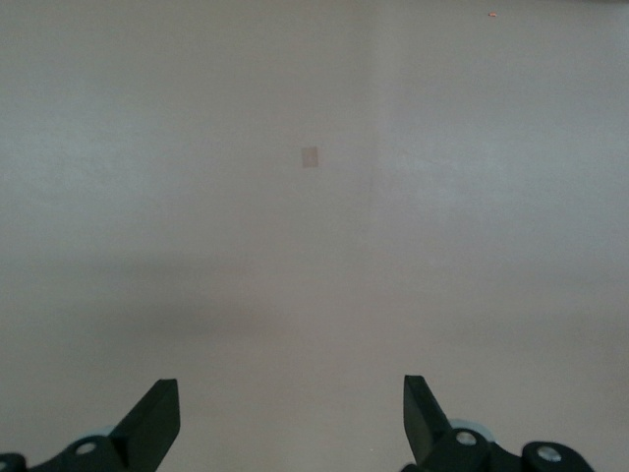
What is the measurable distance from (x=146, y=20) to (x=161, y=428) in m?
0.570

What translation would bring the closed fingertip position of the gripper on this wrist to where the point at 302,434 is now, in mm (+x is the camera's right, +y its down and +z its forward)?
(-14, 247, 441)

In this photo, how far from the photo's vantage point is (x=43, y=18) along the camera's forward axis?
1.705 feet

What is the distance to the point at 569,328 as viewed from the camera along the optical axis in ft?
1.972

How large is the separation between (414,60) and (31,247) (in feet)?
2.034

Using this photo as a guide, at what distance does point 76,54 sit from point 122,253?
0.284 metres

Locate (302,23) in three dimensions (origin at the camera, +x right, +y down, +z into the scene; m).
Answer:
(-0.022, -0.306, 0.533)

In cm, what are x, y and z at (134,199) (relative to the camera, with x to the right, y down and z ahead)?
(-26.7, -6.0, 55.2)

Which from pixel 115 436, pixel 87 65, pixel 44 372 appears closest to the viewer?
pixel 115 436

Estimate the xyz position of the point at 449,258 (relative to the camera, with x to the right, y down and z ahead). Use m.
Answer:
(0.201, 0.027, 0.580)

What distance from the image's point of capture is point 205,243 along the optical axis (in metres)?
0.564

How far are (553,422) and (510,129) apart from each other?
477 mm

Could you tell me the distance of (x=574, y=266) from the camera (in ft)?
1.933

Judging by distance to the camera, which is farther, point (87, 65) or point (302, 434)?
point (302, 434)

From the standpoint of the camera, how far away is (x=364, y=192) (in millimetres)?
564

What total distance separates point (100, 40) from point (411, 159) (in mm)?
469

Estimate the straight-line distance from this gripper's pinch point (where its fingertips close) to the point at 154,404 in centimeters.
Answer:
5.8

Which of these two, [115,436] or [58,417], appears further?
[58,417]

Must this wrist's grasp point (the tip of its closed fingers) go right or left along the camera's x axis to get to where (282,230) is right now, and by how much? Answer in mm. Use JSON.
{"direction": "left", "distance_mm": 42}

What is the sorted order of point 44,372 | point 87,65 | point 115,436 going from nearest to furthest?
1. point 115,436
2. point 87,65
3. point 44,372

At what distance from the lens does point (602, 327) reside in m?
0.603

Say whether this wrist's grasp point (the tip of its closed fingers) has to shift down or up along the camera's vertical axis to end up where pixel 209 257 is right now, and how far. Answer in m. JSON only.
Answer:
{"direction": "up", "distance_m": 0.037}

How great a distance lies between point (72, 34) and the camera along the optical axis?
52.3 centimetres

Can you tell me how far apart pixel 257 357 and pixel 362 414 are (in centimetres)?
19.1

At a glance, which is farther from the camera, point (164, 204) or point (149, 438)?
point (164, 204)

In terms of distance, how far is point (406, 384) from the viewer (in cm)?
14.8

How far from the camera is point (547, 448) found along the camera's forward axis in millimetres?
96
